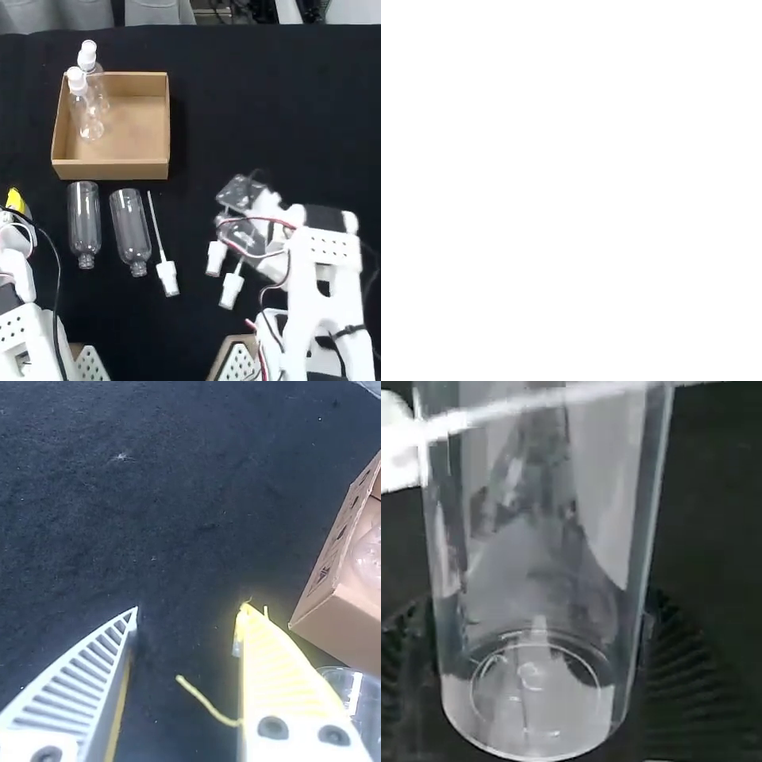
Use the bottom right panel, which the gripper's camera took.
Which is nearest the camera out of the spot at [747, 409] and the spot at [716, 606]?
the spot at [747, 409]
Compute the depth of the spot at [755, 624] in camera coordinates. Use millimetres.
approximately 172 mm
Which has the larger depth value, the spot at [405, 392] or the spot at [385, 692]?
the spot at [405, 392]
